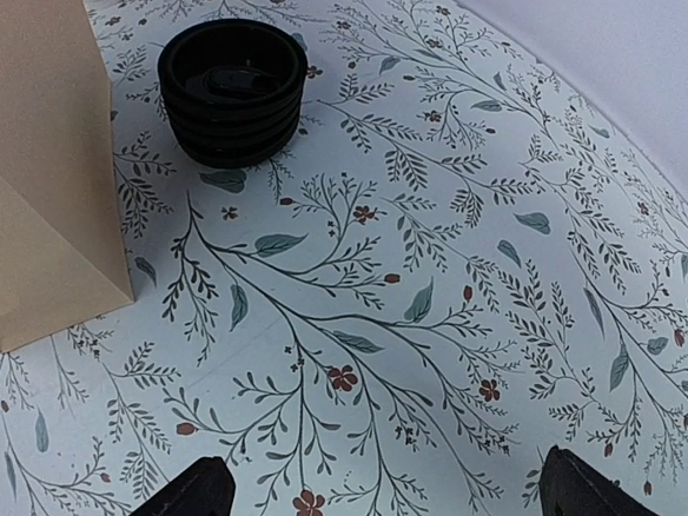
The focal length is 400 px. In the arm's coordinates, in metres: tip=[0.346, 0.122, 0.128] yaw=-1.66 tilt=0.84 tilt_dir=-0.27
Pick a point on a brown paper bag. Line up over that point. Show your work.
Brown paper bag: pixel (64, 272)
Going straight down, the gripper lands at: (339, 453)
Error right in the image ≈ -0.139 m
Error up in the image ≈ 0.073 m
Image right, in the arm's axes = (cos(yaw), sin(yaw)) = (cos(-1.66), sin(-1.66)) = (-0.089, -0.996)
Image up, in the arm's axes = (-sin(yaw), cos(yaw)) = (0.996, -0.089)
Move = error right · image right + error up · image up = -0.139 · (-0.089, -0.996) + 0.073 · (0.996, -0.089) = (0.085, 0.132) m
Target = tip + move = (0.346, 0.122) + (0.085, 0.132) = (0.431, 0.254) m
Distance to move = √(0.085² + 0.132²) = 0.157 m
Lined up already (within 0.02 m)? 0.157 ≥ 0.02, so no
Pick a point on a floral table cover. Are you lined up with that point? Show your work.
Floral table cover: pixel (460, 284)
Going straight down, the gripper lands at: (339, 453)
Error right in the image ≈ 0.077 m
Error up in the image ≈ 0.102 m
Image right, in the arm's axes = (cos(yaw), sin(yaw)) = (cos(-1.66), sin(-1.66)) = (-0.089, -0.996)
Image up, in the arm's axes = (-sin(yaw), cos(yaw)) = (0.996, -0.089)
Move = error right · image right + error up · image up = 0.077 · (-0.089, -0.996) + 0.102 · (0.996, -0.089) = (0.095, -0.086) m
Target = tip + move = (0.346, 0.122) + (0.095, -0.086) = (0.441, 0.036) m
Distance to move = √(0.095² + (-0.086)²) = 0.128 m
Lined up (within 0.02 m)? 0.128 ≥ 0.02, so no
